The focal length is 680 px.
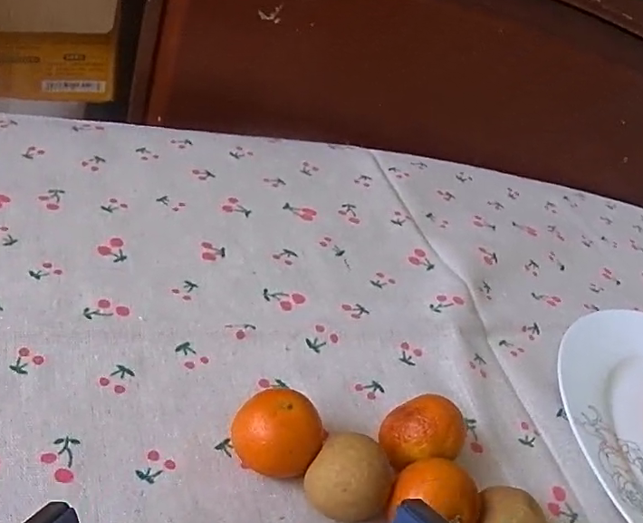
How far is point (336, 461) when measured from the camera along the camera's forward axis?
0.644 feet

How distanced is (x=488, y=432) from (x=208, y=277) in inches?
5.27

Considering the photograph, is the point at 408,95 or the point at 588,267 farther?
the point at 408,95

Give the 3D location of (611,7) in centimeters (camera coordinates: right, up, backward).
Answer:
(20.5, 18.1, -42.1)

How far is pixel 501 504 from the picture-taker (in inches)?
8.01

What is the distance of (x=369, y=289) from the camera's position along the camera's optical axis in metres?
0.316

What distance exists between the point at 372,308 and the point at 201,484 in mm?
128

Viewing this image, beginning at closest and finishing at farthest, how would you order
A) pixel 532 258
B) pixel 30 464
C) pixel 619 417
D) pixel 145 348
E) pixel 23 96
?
pixel 30 464, pixel 145 348, pixel 619 417, pixel 532 258, pixel 23 96

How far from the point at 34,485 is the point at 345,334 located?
0.467 feet

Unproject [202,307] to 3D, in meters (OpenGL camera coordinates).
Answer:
(-0.048, -0.018, -0.269)

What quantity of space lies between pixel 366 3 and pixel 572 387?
261mm

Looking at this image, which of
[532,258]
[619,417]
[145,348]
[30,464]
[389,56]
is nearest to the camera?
[30,464]

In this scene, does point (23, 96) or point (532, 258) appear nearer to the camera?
point (532, 258)

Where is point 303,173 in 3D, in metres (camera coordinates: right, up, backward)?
(-0.010, 0.050, -0.387)

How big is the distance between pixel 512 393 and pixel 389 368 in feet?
0.191

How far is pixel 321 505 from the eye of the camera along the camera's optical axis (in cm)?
19.6

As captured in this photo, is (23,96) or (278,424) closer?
(278,424)

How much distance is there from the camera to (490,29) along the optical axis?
430mm

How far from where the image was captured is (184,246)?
300 mm

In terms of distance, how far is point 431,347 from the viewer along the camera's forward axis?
29.1cm

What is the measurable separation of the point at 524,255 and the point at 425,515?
0.287 meters

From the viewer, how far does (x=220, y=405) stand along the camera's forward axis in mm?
230

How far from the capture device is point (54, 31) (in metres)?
0.482
